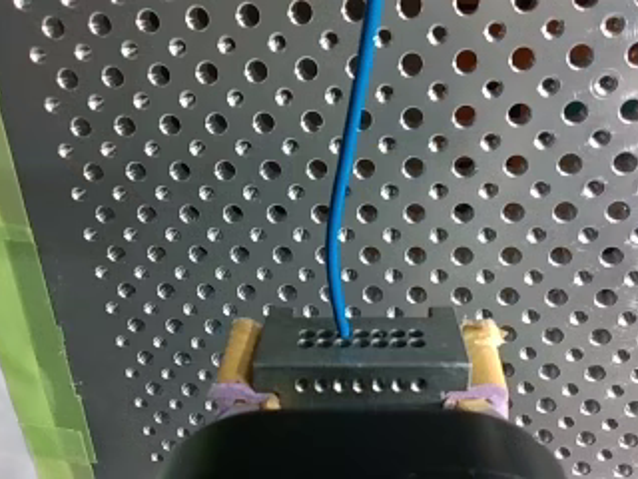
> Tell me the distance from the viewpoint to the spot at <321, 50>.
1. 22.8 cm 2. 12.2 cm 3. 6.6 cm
1. 22.8 cm
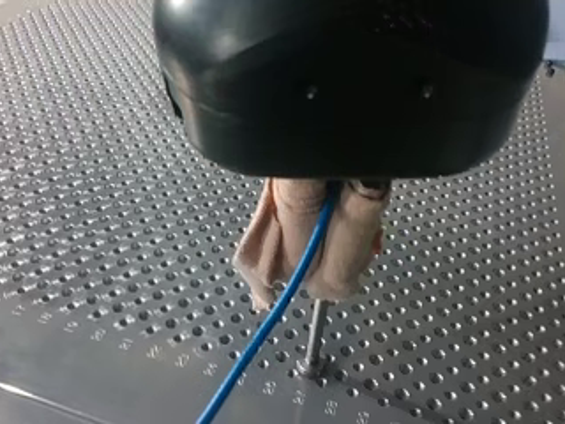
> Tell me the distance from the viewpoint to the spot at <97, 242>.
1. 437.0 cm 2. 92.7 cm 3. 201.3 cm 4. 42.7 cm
4. 42.7 cm
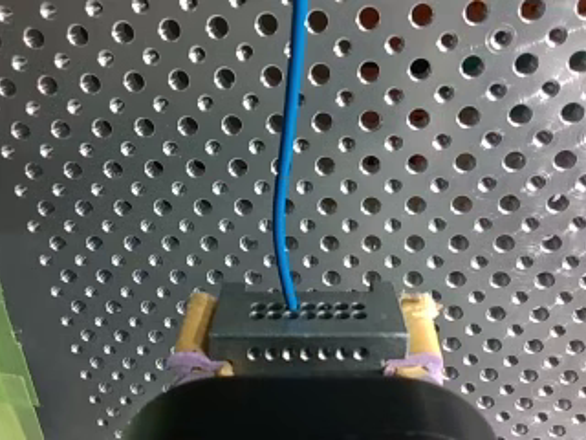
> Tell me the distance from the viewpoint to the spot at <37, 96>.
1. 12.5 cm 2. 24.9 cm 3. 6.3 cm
2. 24.9 cm
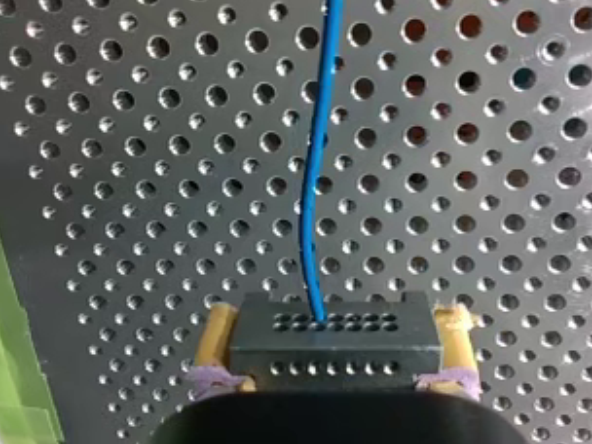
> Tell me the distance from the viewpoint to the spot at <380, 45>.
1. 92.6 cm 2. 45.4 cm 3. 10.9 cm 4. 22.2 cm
4. 22.2 cm
